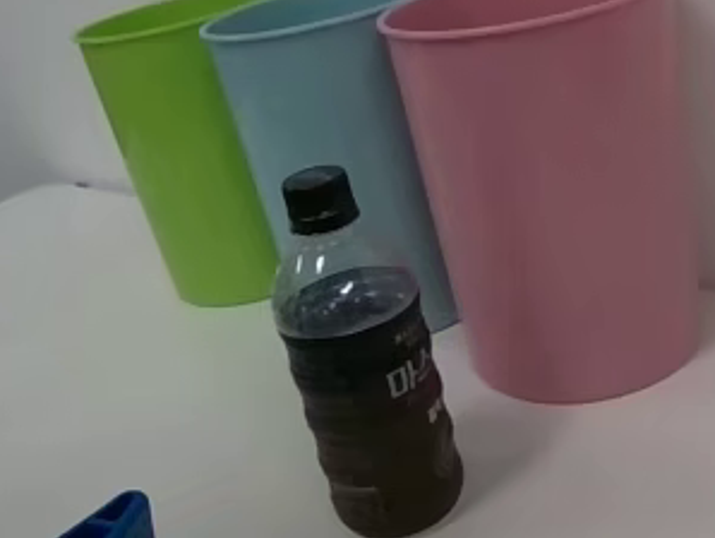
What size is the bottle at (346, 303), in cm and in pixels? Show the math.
True size ≈ 18.3 cm
Edge pixels: (305, 172), (417, 529)
Size in pixels = sqrt((417 - 305)^2 + (529 - 172)^2) = 374 px
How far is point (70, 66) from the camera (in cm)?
102.0
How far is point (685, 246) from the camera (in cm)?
54.5
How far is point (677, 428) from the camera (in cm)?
50.6
